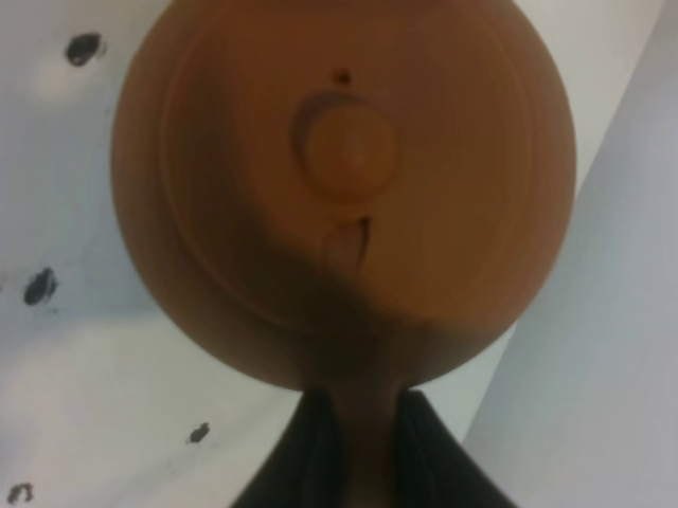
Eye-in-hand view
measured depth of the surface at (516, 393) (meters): 0.50
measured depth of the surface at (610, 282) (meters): 0.45
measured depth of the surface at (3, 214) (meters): 0.17
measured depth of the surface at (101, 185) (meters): 0.19
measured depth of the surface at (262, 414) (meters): 0.30
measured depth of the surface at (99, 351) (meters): 0.22
